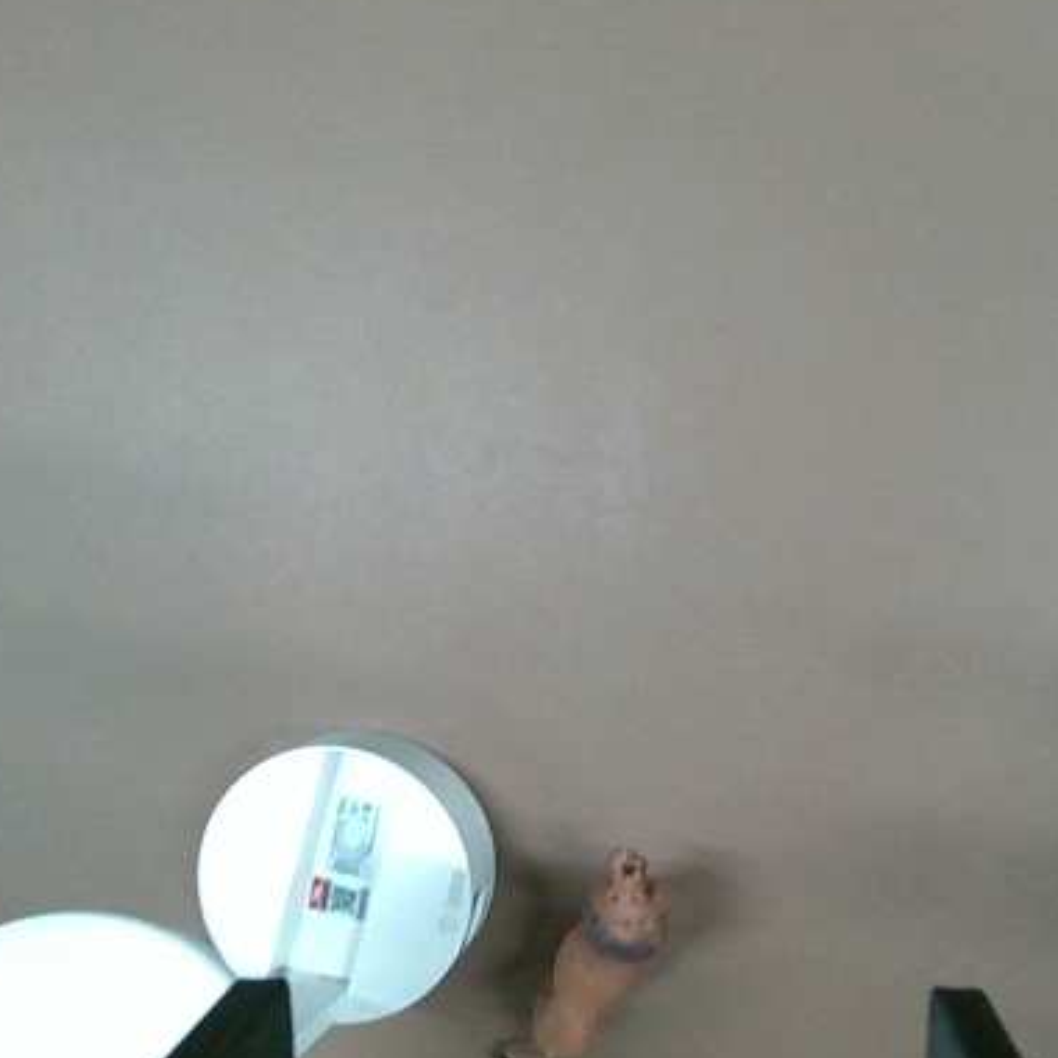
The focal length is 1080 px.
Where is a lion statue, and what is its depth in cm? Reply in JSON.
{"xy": [597, 961], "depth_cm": 40.4}
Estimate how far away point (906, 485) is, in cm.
44.0
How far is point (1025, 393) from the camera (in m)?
0.43
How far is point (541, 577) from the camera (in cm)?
45.8
